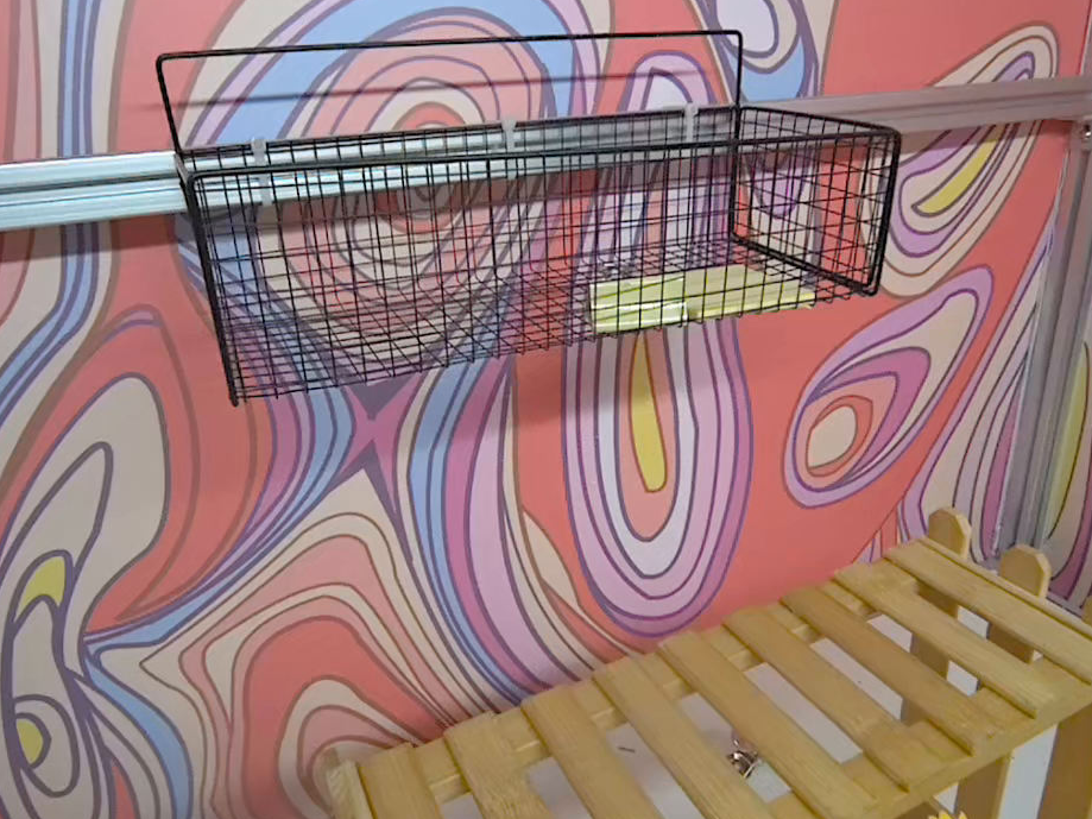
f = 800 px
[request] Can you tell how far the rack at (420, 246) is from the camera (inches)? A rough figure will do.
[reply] 21 in.
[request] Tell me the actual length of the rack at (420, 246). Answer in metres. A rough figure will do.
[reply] 0.50 m.
